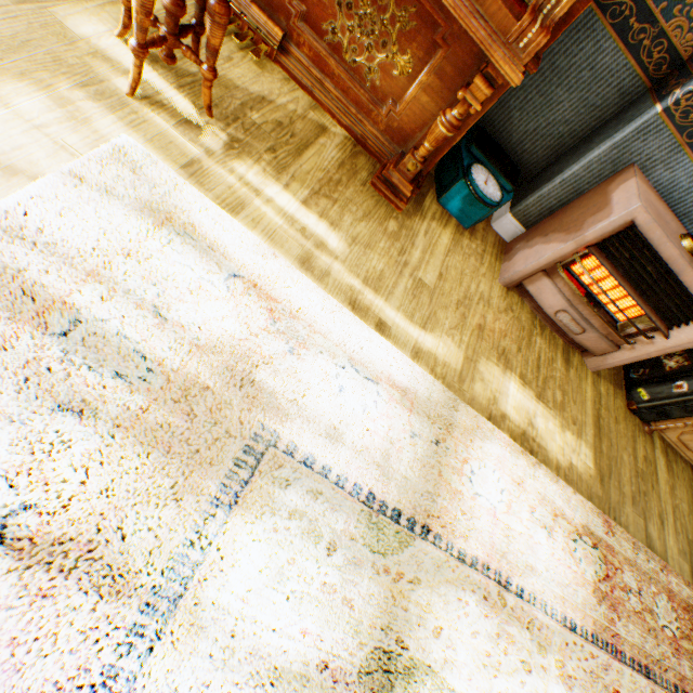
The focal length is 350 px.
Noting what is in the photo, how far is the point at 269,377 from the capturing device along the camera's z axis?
4.46ft

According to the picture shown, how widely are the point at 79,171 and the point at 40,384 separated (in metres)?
0.78

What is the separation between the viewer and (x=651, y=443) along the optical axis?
306 cm

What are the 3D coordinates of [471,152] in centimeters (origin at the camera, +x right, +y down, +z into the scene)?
(88, -137, 245)

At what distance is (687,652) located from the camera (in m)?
2.23

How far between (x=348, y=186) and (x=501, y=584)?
2.23m

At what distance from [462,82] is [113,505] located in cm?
242

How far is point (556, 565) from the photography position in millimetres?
1862

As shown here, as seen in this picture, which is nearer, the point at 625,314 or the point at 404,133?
the point at 404,133

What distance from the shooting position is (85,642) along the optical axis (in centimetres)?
88

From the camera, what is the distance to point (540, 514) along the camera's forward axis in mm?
1946

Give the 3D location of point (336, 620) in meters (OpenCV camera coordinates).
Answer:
(-0.04, 0.95, 1.20)

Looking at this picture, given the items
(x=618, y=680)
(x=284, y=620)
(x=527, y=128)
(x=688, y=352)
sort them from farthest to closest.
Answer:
(x=688, y=352) > (x=527, y=128) > (x=618, y=680) > (x=284, y=620)

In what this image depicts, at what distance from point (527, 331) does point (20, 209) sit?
9.32 feet

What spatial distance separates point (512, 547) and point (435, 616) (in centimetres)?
59

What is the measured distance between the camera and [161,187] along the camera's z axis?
4.57 feet

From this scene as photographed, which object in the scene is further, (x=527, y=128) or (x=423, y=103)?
(x=527, y=128)

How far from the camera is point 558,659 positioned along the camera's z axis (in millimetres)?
1656

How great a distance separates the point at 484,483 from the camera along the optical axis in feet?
5.86

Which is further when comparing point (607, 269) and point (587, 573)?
point (607, 269)

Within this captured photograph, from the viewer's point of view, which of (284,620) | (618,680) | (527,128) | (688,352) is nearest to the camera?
(284,620)

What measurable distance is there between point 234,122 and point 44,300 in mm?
1265

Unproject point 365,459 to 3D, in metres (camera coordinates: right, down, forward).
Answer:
(0.08, 0.48, 1.48)
